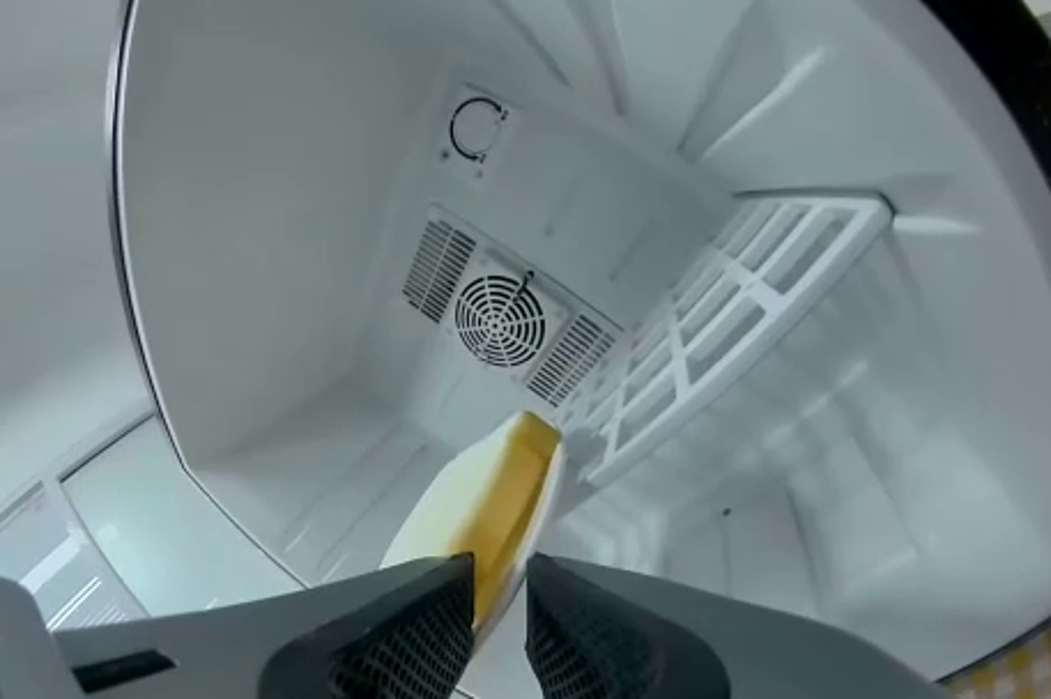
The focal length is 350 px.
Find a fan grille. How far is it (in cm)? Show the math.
Pixel: (497, 313)
Edges: (485, 277), (515, 366)
Size in the image = sqrt((515 - 485)**2 + (366 - 277)**2) = 94 px
Actual size ~ 7.9 cm
Depth = focal length * actual size / size in the image = 350 * 7.9 / 94 = 29.4 cm
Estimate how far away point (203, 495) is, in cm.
24.5
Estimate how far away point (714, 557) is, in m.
0.237
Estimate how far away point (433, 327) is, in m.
0.323
